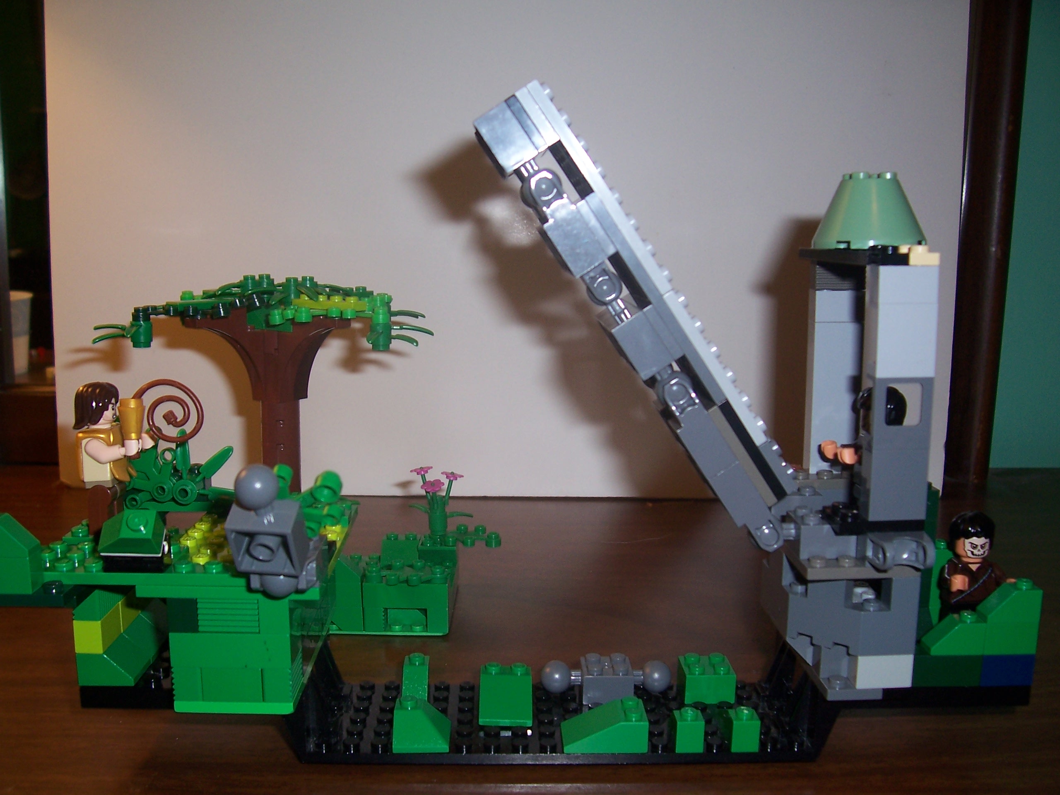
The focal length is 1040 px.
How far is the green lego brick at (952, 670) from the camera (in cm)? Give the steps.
Edge pixels: (913, 670), (981, 671)
True span ≈ 2.0 cm
Span in pixels = sqrt((981 - 913)^2 + (671 - 670)^2) = 68 px
Depth = focal length * true span / span in pixels = 1040 * 2.0 / 68 = 30.6 cm
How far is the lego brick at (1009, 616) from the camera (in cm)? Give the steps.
Edge pixels: (1018, 578), (1018, 654)
True span ≈ 2.2 cm
Span in pixels = 654 - 578 = 76 px
Depth = focal length * true span / span in pixels = 1040 * 2.2 / 76 = 30.1 cm
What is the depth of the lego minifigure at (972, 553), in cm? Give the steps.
Edge pixels: (974, 510), (974, 610)
True span ≈ 3.0 cm
Span in pixels = 610 - 510 = 100 px
Depth = focal length * true span / span in pixels = 1040 * 3.0 / 100 = 31.2 cm
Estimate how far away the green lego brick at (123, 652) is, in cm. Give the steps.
Edge pixels: (78, 683), (158, 633)
True span ≈ 2.8 cm
Span in pixels = sqrt((158 - 78)^2 + (683 - 633)^2) = 94 px
Depth = focal length * true span / span in pixels = 1040 * 2.8 / 94 = 31.0 cm
